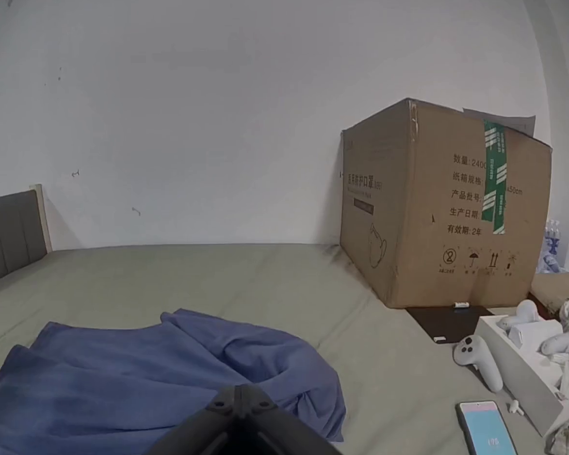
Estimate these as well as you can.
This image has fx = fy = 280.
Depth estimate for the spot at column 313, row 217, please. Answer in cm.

120.7

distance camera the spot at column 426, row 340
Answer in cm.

49.4

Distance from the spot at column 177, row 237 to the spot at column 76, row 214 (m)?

0.573

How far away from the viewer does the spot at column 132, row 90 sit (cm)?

104.0

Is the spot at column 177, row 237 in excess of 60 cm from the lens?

Yes

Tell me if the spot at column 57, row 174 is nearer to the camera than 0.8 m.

No

